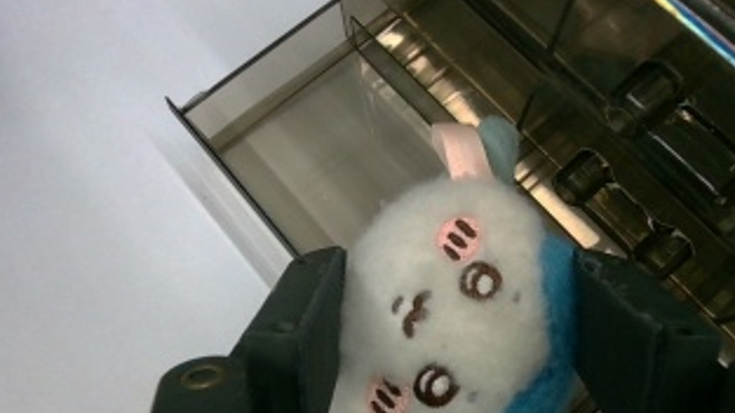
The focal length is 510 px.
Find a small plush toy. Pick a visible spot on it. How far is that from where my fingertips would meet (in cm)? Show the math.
Where the fingertips would meet: at (452, 284), depth ≈ 11.2 cm
Small plush toy: at (456, 378), depth ≈ 8.6 cm
Ahead = object depth - fingertip depth = 8.6 - 11.2 = -2.6 cm
Right of the fingertips ≈ -0.1 cm
Down from the fingertips ≈ 1.4 cm
Total distance = sqrt(ahead^2 + right^2 + down^2) = sqrt((-2.6)^2 + (-0.1)^2 + 1.4^2) = 3.0 cm
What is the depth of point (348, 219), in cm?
17.2
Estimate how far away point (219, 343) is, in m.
0.162
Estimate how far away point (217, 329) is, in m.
0.163
